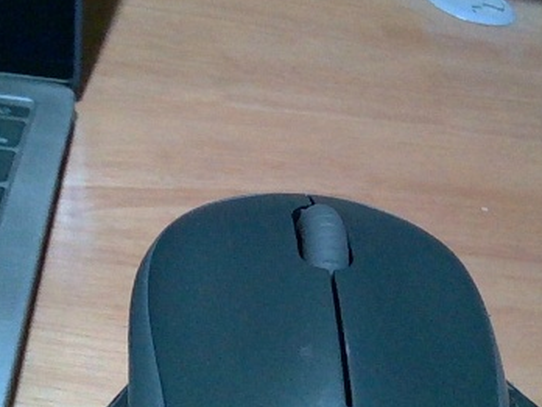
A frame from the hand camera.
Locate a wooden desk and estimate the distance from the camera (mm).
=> (416, 147), 304 mm
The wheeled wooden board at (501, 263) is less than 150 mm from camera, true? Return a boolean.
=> can't see any wheeled wooden board
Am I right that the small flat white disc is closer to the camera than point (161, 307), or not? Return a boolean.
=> false
